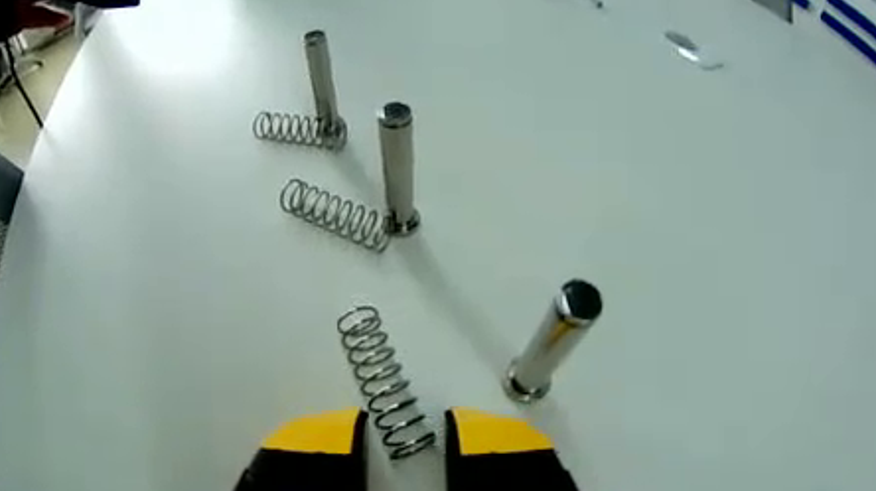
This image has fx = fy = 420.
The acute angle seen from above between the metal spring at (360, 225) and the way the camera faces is 66 degrees.
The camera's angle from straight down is 37 degrees.
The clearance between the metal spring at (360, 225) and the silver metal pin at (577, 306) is 0.070 metres.
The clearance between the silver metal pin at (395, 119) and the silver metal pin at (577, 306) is 0.071 metres.
